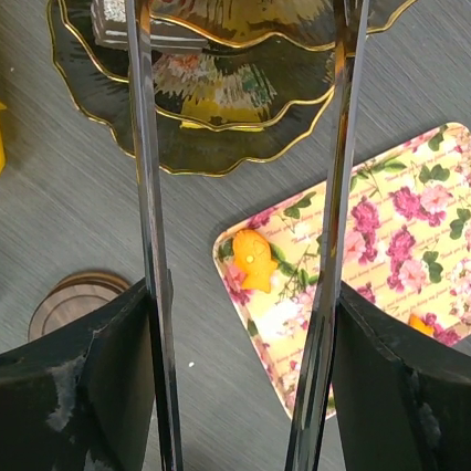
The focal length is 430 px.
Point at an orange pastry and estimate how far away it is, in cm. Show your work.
Location: (254, 260)
Opposite edges: (245, 230), (264, 291)
Apparent size = √((264 − 245)² + (291 − 230)²) = 64 px
Actual size ≈ 6.2 cm
Distance from the camera = focal length × actual size ÷ apparent size = 430 × 6.2 ÷ 64 = 41.7 cm
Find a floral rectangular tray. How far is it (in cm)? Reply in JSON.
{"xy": [429, 251], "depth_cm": 45.1}
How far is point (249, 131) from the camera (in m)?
0.387
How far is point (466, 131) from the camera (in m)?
0.440
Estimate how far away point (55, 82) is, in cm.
37.1
